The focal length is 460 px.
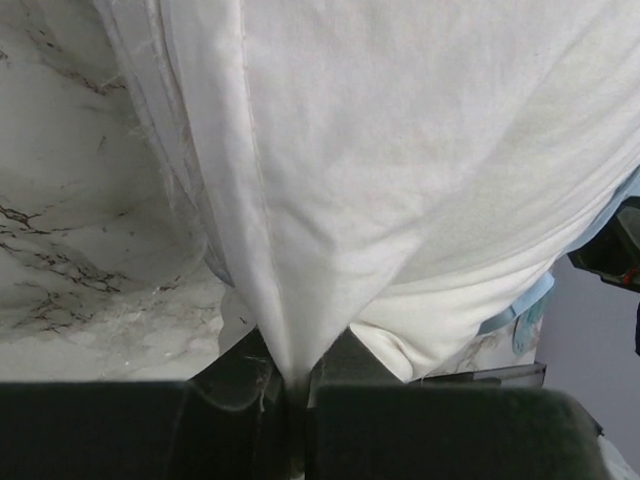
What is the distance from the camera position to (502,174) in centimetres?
15.5

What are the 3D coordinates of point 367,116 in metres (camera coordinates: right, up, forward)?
(0.012, 0.031, 0.112)

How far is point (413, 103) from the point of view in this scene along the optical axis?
11.9 centimetres

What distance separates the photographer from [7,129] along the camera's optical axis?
0.204m

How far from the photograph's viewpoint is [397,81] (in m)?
0.116

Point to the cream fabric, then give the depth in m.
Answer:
[386,143], 0.115 m

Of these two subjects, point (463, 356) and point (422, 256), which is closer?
point (422, 256)

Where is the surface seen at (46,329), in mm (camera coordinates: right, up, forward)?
(-136, -44, 227)

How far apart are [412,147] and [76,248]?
187 millimetres

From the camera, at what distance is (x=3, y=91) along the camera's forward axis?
20.1 centimetres

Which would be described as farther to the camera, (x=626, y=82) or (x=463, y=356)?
(x=463, y=356)

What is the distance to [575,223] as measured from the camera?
7.73 inches

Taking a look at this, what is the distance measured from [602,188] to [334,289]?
15.6 centimetres

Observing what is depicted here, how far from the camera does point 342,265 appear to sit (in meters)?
0.105

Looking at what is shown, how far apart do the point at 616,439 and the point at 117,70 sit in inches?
34.95

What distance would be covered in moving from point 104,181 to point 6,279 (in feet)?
0.211

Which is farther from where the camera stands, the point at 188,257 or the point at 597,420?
the point at 597,420

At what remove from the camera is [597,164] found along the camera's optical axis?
182 millimetres
